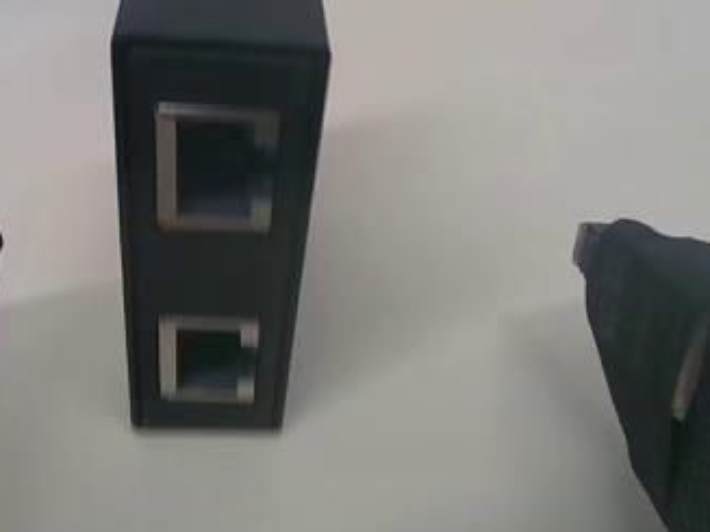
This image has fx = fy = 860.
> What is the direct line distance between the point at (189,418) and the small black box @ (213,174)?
Approx. 37 mm
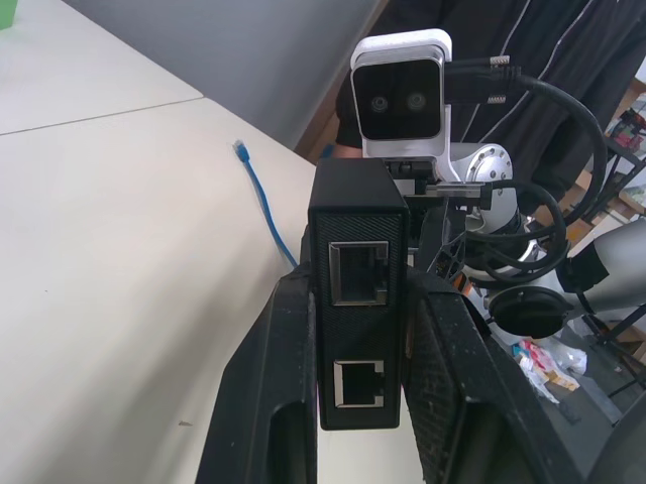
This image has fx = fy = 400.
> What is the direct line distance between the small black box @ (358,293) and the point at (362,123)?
Approx. 128 mm
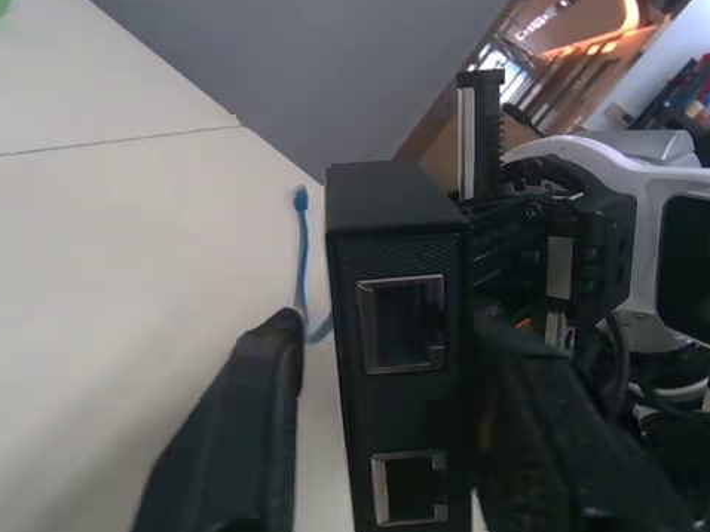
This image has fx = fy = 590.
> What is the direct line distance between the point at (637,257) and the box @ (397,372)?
Approx. 116 mm
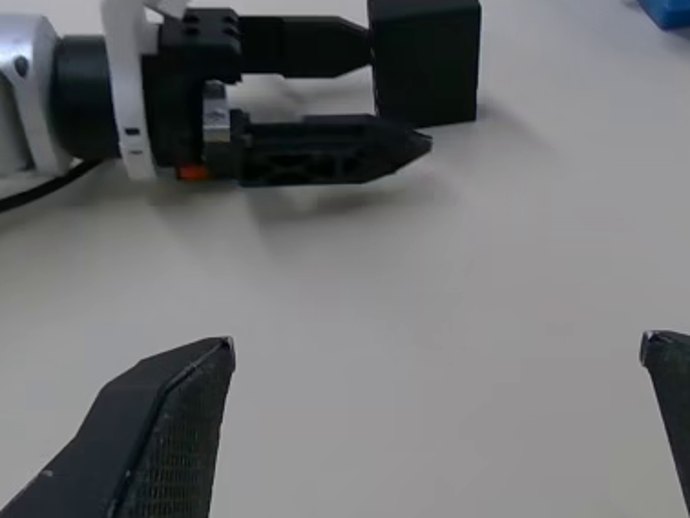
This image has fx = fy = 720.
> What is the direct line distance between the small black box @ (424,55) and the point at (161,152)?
Approx. 116 mm
